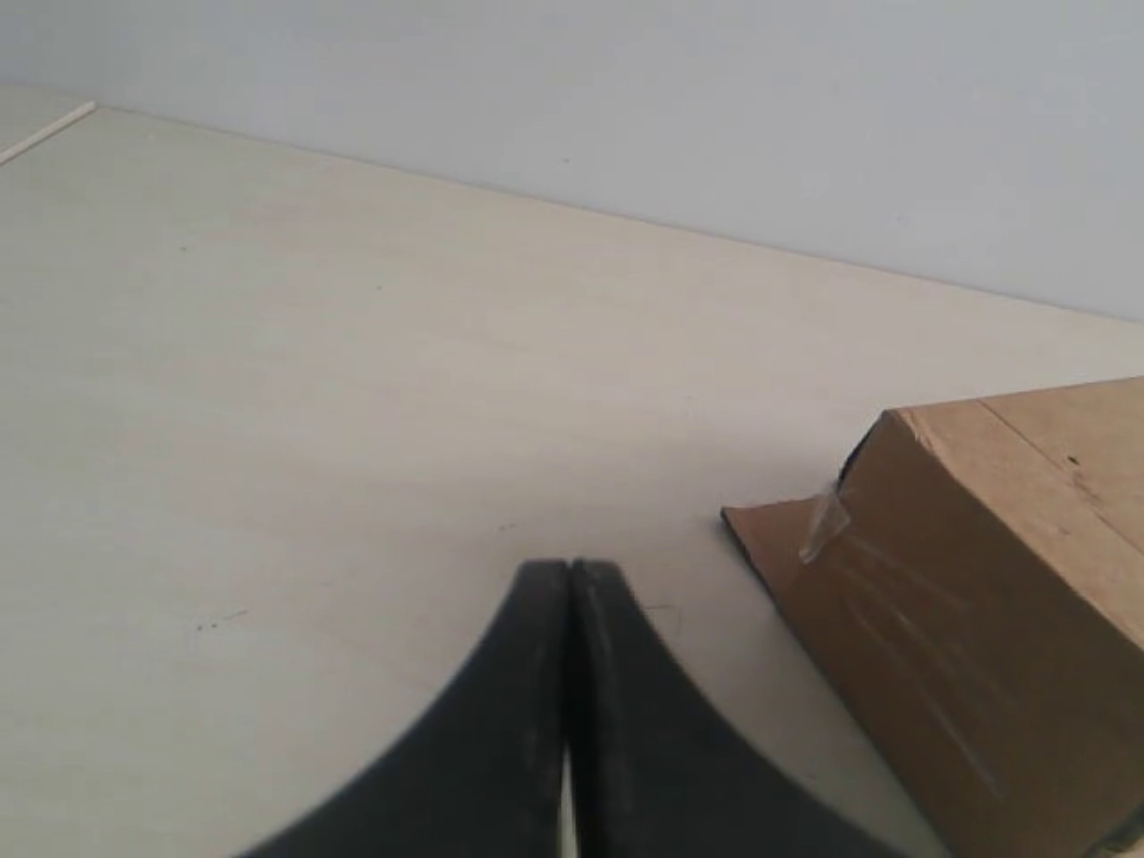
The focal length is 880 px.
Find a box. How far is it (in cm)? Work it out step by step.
Location: (958, 581)
Edges: (933, 406), (933, 823)
Size in the image = 823 - 406 = 417 px
Real size ~ 14.1 cm
Depth = focal length * real size / size in the image = 880 * 14.1 / 417 = 29.8 cm
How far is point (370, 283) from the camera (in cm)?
53.7
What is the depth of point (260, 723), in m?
0.29
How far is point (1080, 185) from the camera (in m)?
0.64
